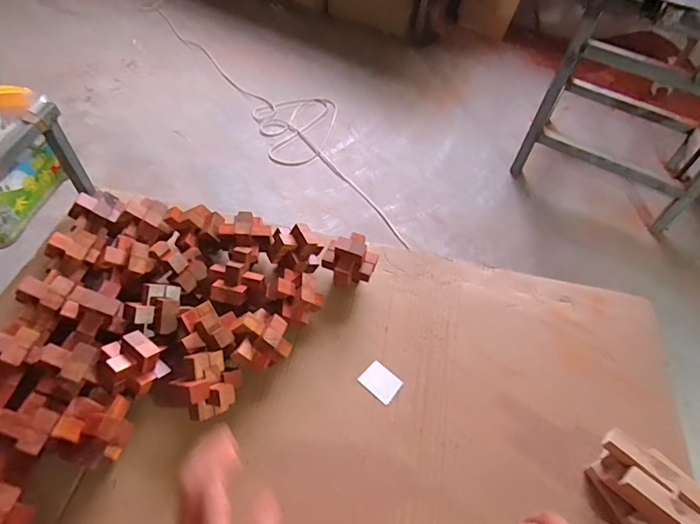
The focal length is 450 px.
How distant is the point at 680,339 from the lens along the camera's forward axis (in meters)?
1.642

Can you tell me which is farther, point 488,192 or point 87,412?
point 488,192

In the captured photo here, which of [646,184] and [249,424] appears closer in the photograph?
[249,424]

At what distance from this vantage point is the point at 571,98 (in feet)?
7.979

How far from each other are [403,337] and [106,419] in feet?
1.321

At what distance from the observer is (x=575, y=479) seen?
22.42 inches

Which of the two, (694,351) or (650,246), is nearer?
(694,351)

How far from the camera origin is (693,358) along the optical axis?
1565 mm

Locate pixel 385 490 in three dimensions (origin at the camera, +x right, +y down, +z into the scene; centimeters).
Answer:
(4.4, 28.5, 55.8)

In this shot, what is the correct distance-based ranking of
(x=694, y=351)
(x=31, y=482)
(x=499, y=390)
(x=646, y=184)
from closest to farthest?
(x=31, y=482), (x=499, y=390), (x=694, y=351), (x=646, y=184)

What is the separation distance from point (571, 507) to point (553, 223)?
4.960 ft

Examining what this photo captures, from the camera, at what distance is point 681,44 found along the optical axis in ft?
5.102

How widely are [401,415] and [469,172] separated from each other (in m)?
1.594

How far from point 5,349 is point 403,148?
182.8 cm

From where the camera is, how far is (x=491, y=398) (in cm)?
63.7

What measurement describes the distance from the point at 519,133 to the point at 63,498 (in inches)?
89.74

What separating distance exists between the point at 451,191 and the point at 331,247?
1.409 m

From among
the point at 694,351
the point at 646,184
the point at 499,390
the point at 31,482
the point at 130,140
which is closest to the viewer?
the point at 31,482

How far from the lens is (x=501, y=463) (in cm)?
58.0

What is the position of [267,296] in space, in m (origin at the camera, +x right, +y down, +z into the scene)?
(-0.116, 0.049, 0.634)

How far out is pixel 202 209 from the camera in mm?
718

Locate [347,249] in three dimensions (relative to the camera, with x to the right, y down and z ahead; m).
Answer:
(-0.004, -0.018, 0.667)

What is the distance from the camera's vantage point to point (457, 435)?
23.54 inches
